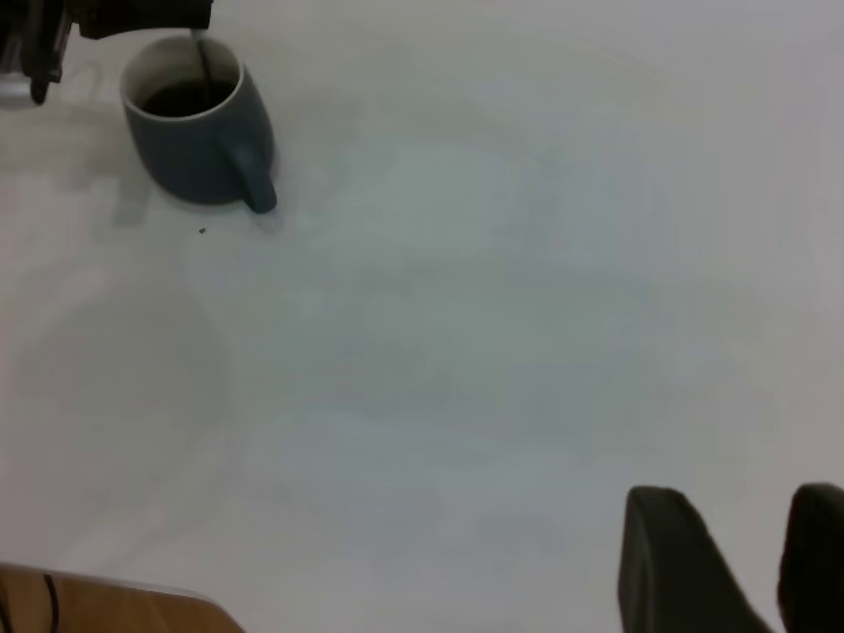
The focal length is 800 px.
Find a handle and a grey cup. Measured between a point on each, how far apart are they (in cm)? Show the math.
Handle: at (241, 154), depth: about 54.0 cm
Grey cup: at (209, 157), depth: about 54.0 cm
Difference across the image: about 2.2 cm
Depth difference = 54.0 - 54.0 = 0.0 cm
Total distance = sqrt(difference across the image^2 + depth difference^2) = sqrt(2.2^2 + 0.0^2) = 2.2 cm
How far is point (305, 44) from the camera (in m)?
0.674
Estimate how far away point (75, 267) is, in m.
0.559
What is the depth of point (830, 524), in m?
0.114
